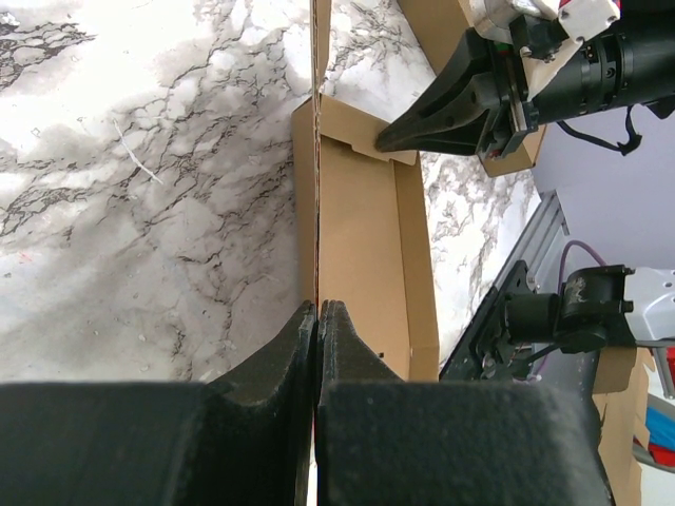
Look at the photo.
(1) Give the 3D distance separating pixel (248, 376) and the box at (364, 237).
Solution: 28.7 cm
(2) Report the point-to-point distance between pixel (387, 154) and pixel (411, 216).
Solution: 6.7 cm
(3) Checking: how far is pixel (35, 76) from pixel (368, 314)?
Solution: 27.1 cm
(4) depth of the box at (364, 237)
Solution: 36.2 cm
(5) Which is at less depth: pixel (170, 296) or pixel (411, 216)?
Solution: pixel (170, 296)
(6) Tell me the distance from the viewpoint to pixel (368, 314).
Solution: 35.5 cm
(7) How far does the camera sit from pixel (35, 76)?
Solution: 21.0 cm
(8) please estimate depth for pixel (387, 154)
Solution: 35.7 cm
